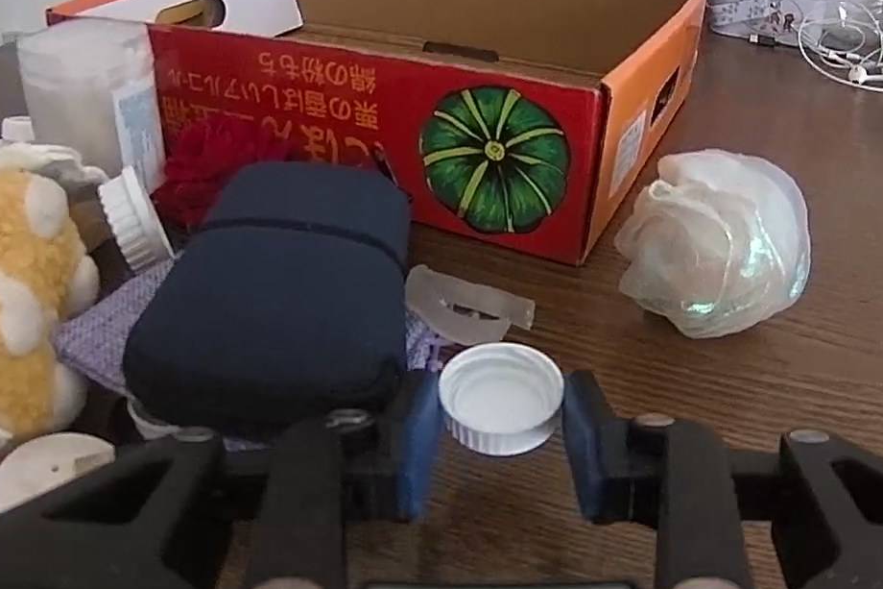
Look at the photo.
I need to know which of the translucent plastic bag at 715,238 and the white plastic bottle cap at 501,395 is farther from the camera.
translucent plastic bag
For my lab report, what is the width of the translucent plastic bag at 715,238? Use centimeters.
6.4
